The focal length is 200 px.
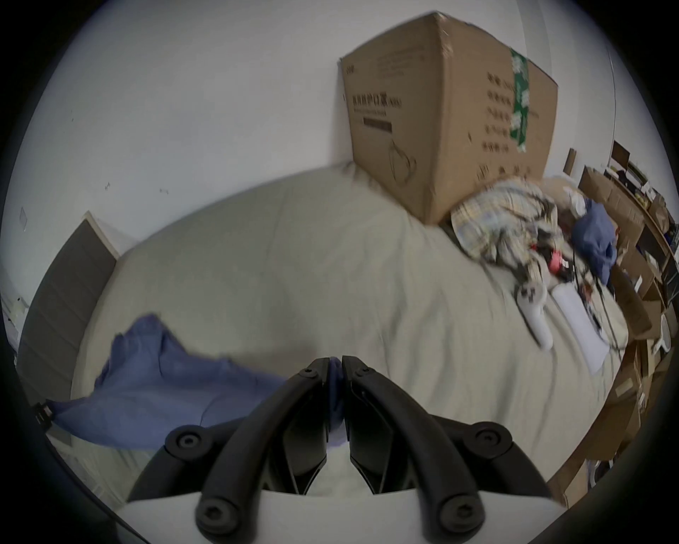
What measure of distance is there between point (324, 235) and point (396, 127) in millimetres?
342

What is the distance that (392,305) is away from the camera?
1.055ft

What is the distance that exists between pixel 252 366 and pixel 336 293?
7.44 inches

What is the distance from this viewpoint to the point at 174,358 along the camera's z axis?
0.274 m

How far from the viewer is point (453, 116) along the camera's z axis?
25.8 centimetres

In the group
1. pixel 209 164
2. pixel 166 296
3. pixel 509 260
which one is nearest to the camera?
pixel 509 260

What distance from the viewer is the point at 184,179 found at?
0.675 meters

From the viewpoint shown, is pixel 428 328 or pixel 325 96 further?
pixel 325 96

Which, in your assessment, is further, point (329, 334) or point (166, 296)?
point (166, 296)

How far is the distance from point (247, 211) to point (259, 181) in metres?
0.281

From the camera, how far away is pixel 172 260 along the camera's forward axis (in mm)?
523

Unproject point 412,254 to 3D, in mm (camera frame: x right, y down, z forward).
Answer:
(150, -38, 396)

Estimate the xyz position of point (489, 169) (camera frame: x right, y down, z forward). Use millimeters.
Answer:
(360, -247, 354)

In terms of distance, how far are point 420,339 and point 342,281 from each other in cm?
17.2

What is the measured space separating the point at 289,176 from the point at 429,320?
2.681 feet

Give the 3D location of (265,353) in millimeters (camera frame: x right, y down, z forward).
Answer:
(-119, 128, 290)

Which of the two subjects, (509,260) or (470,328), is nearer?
(470,328)

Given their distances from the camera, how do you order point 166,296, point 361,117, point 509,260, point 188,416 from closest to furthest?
point 188,416
point 509,260
point 166,296
point 361,117

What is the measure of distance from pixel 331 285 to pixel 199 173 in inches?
33.04

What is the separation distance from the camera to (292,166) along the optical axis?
0.819 m

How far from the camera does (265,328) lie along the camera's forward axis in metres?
0.321

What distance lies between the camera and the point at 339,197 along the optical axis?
60.0 centimetres

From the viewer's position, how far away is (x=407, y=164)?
44.5cm
